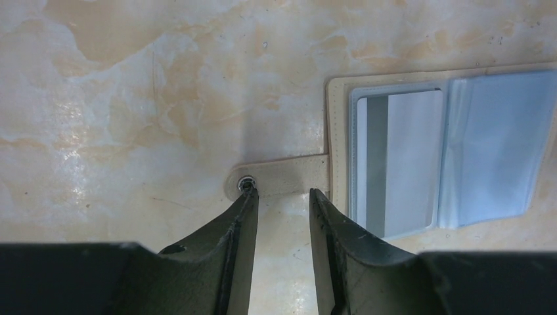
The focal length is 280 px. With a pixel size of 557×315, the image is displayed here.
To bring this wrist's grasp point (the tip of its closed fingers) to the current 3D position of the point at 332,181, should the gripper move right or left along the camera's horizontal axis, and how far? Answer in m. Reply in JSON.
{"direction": "right", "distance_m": 0.028}

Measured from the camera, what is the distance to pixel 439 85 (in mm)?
165

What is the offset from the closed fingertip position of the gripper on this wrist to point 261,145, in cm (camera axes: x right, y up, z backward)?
(-1.1, 2.6, 0.1)

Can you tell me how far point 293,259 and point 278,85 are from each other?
0.337 feet

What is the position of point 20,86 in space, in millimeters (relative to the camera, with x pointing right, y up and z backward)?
(-109, 30, -117)

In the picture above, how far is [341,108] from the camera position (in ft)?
0.51

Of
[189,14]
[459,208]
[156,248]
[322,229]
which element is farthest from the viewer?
[459,208]

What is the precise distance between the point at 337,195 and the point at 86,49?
0.468 ft

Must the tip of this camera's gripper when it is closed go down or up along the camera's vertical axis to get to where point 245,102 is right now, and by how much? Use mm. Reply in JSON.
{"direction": "up", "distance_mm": 47}

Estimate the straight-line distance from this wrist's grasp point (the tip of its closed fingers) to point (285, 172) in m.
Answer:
0.01

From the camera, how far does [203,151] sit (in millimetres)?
142

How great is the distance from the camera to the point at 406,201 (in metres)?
0.17

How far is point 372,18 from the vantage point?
14.5 cm

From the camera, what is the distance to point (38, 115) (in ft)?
0.40

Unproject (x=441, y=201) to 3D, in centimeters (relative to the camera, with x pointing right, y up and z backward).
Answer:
(10.2, -2.8, -18.1)

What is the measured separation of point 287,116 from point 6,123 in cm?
12.3

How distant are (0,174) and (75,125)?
3.8cm

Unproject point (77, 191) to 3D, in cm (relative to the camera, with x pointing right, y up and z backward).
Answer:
(-9.7, -1.6, -13.3)

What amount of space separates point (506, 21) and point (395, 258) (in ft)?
0.59

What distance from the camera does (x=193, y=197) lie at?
0.15 meters

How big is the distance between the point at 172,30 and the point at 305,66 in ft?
0.21

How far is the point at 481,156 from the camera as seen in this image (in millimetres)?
178

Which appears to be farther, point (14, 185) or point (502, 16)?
point (502, 16)

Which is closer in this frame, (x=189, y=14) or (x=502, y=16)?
(x=189, y=14)

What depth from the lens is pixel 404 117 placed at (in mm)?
164

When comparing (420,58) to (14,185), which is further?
(420,58)

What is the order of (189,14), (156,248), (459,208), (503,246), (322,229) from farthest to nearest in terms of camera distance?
(503,246)
(459,208)
(156,248)
(189,14)
(322,229)
